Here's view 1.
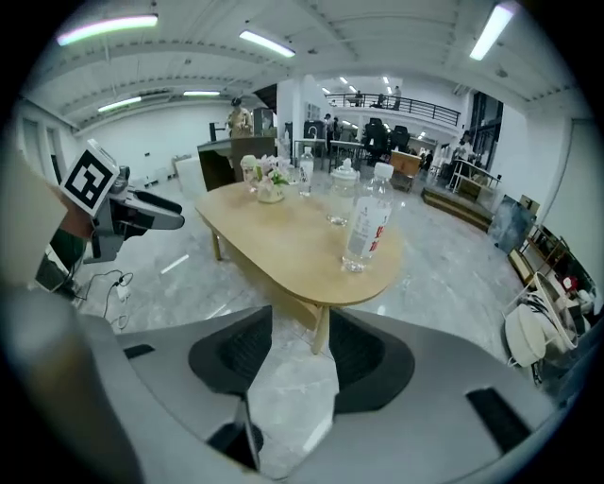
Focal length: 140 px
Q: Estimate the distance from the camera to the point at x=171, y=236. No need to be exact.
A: ~1143 mm
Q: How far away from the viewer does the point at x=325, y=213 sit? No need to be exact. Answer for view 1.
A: ~550 mm
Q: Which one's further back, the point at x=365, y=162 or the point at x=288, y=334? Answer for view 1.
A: the point at x=365, y=162
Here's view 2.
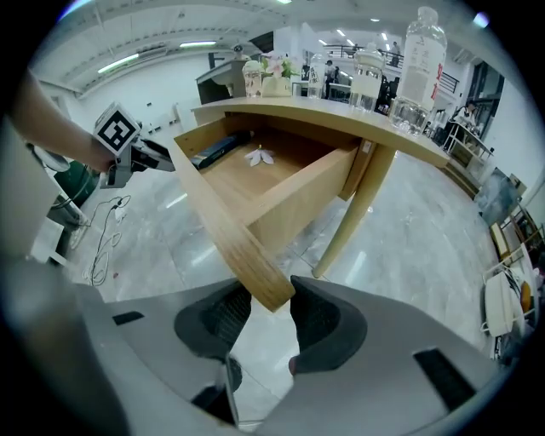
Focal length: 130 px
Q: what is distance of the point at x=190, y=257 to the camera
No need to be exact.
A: ~471 mm
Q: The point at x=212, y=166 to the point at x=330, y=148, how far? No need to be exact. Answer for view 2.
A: ~266 mm
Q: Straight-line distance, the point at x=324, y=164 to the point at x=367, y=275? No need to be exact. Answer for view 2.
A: ~512 mm
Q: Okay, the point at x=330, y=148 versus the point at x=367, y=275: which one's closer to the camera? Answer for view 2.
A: the point at x=330, y=148
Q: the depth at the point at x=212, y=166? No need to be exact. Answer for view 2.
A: ~261 mm
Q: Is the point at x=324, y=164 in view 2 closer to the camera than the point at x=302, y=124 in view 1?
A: yes
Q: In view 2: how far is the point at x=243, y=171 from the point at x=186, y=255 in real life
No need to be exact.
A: ~466 mm
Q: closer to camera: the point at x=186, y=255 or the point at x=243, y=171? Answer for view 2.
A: the point at x=243, y=171
